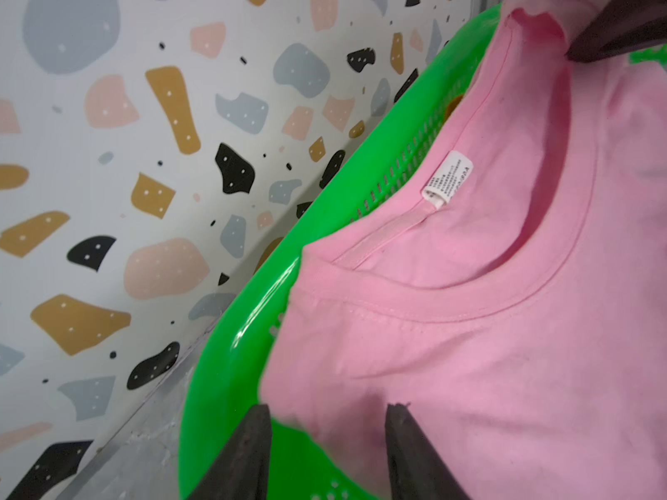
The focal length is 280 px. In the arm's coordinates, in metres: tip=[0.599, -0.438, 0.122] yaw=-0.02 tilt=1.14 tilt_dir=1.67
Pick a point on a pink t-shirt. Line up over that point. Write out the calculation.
Pink t-shirt: pixel (500, 367)
Where the gripper would land: (341, 422)
Offset right in the image ≈ 0.063 m
Offset up in the image ≈ 0.017 m
Image right, in the arm's axes = (cos(yaw), sin(yaw)) = (cos(-0.02), sin(-0.02)) = (1.000, -0.020)
Image up, in the arm's axes = (-sin(yaw), cos(yaw)) = (0.020, 1.000)
Move = offset right × image right + offset up × image up = 0.063 × (1.000, -0.020) + 0.017 × (0.020, 1.000) = (0.063, 0.016) m
New position = tip + move = (0.599, -0.438) + (0.063, 0.016) = (0.662, -0.422) m
Length of the move = √(0.063² + 0.016²) = 0.065 m
Lined up already (within 0.02 m)? 0.065 ≥ 0.02, so no
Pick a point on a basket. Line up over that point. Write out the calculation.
Basket: pixel (234, 328)
Where the gripper would land: (341, 422)
Offset right in the image ≈ -0.047 m
Offset up in the image ≈ 0.036 m
Image right, in the arm's axes = (cos(yaw), sin(yaw)) = (cos(-0.02), sin(-0.02)) = (1.000, -0.020)
Image up, in the arm's axes = (-sin(yaw), cos(yaw)) = (0.020, 1.000)
Move = offset right × image right + offset up × image up = -0.047 × (1.000, -0.020) + 0.036 × (0.020, 1.000) = (-0.046, 0.037) m
New position = tip + move = (0.599, -0.438) + (-0.046, 0.037) = (0.553, -0.401) m
Length of the move = √((-0.046)² + 0.037²) = 0.059 m
Lined up already (within 0.02 m)? 0.059 ≥ 0.02, so no
